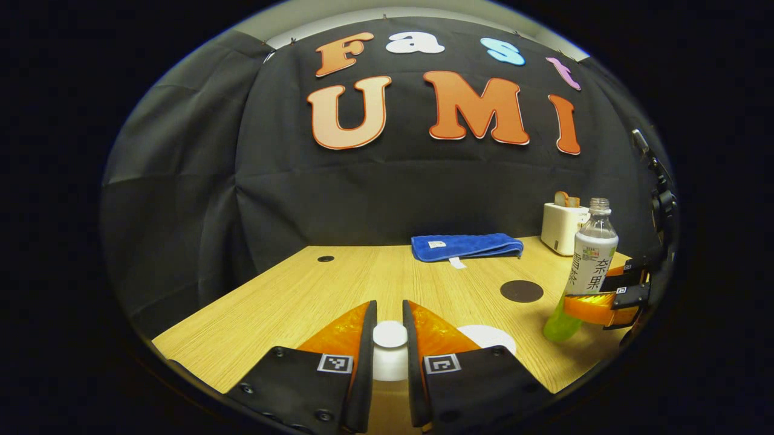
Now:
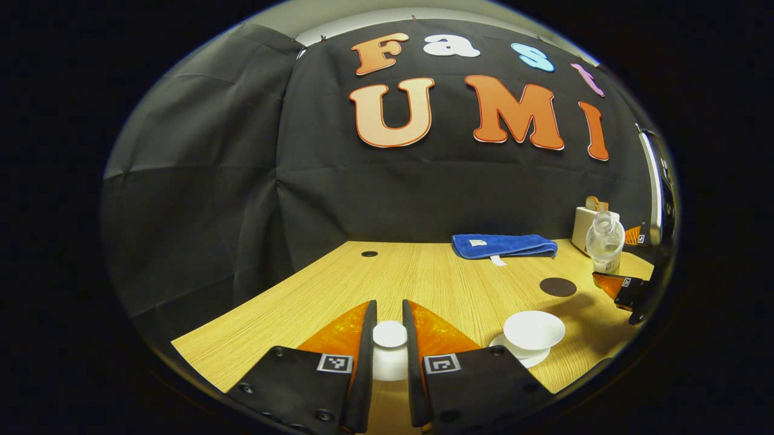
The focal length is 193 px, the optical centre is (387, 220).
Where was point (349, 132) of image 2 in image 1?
[306, 135]
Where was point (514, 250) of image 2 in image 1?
[476, 251]
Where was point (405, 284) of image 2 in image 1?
[354, 290]
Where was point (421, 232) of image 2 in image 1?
[379, 235]
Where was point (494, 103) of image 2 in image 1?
[453, 99]
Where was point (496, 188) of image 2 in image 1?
[455, 187]
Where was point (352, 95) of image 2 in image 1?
[309, 97]
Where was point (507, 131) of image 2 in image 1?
[465, 127]
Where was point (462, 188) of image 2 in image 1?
[418, 189]
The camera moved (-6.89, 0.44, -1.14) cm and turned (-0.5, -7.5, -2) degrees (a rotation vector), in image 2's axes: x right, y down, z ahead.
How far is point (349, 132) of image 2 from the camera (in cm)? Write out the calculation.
Match in image 1: (306, 135)
Lens distortion: too large to triangulate
Depth by eye ≈ 66.1 cm
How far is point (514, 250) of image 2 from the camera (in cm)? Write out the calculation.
Match in image 1: (476, 251)
Lens distortion: too large to triangulate
Depth by eye ≈ 51.5 cm
